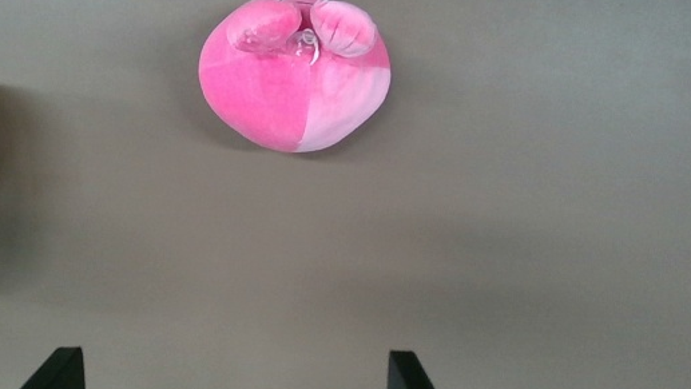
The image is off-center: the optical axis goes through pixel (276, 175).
1. Could you work out the 3D offset from the gripper's fingertips to the toy? Three numbers please, in inches, along the camera axes: x right, y down, z forward.
(1.0, -5.8, 10.5)
